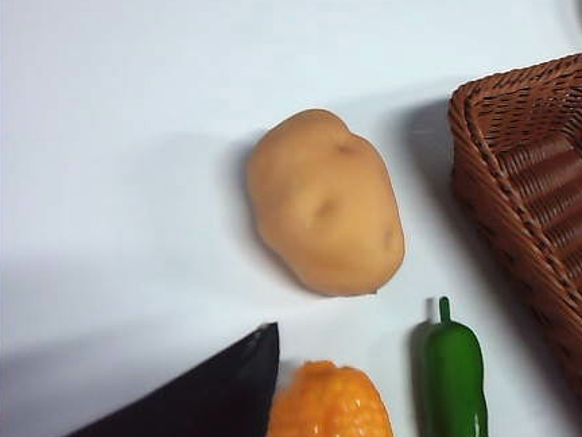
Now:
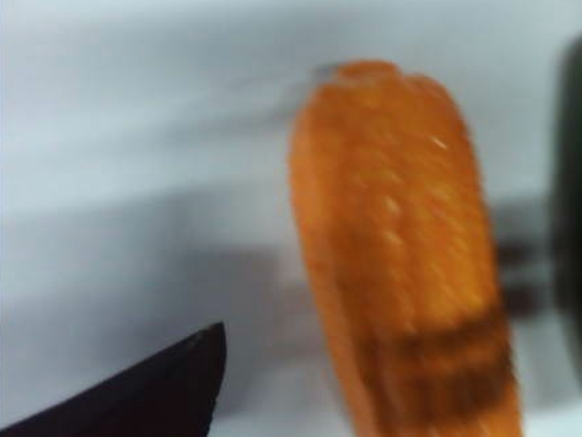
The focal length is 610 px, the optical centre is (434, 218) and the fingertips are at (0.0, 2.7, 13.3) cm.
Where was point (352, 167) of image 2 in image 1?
[331, 428]
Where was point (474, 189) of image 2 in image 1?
[391, 431]
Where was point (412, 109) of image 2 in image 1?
[358, 388]
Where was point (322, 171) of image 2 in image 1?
[314, 433]
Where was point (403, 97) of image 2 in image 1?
[354, 383]
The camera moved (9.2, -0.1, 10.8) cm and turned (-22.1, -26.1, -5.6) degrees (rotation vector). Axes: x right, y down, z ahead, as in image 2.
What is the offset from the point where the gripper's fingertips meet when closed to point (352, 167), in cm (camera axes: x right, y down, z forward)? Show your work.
In image 1: (331, 428)
Lens distortion: small
Corrected for the turn = (331, 428) rotated by (22.1, 26.1, 5.6) degrees = (608, 187)
Parallax in x = 608 − 352 = 256 px
Pixels from centre = 608 − 434 = 174 px
Depth = (focal length × move right − pixels from centre × move ahead) / parallax = (610 × 9.2 − 174 × 10.8) / 256 = (5612 − 1879.2) / 256 = 3732.8 / 256 = 14.6 cm
Right of the camera = (x − centre x) × depth / focal length = (352 − 434) × 14.6 / 610 = -2.0 cm
Down from the camera = (y − centre y) × depth / focal length = (167 − 218) × 14.6 / 610 = -1.2 cm
From the fingertips = (right, down, depth) − fingertips = (-2.0, -1.2, 14.6) − (0.0, 2.7, 13.3) = (-2.0, -3.9, 1.3) cm
Between the fingers? no
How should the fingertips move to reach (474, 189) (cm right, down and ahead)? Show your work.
In image 1: (391, 431)
Lens distortion: small
Corrected for the turn = (391, 431) rotated by (22.1, 26.1, 5.6) degrees = (669, 199)
Parallax in x = 669 − 474 = 195 px
Pixels from centre = 669 − 434 = 235 px
Depth = (focal length × move right − pixels from centre × move ahead) / parallax = (610 × 9.2 − 235 × 10.8) / 195 = (5612 − 2538) / 195 = 3074 / 195 = 15.8 cm
Right of the camera = (x − centre x) × depth / focal length = (474 − 434) × 15.8 / 610 = 1.0 cm
Down from the camera = (y − centre y) × depth / focal length = (189 − 218) × 15.8 / 610 = -0.8 cm
From the fingertips = (right, down, depth) − fingertips = (1.0, -0.8, 15.8) − (0.0, 2.7, 13.3) = (1.0, -3.5, 2.5) cm
Between the fingers? no
